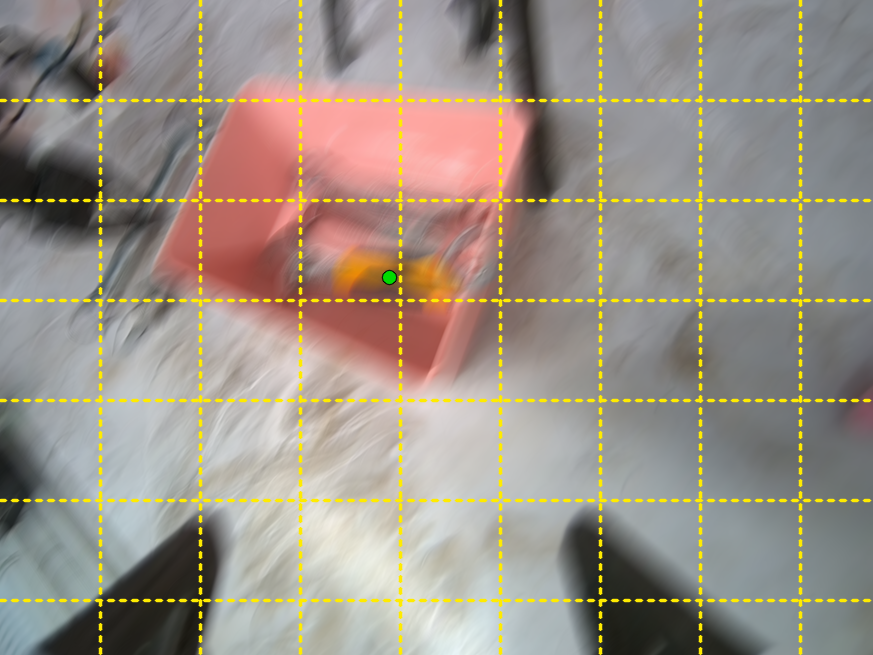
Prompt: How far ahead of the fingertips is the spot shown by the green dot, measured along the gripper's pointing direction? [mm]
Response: 203 millimetres

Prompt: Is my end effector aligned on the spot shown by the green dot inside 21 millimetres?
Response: yes

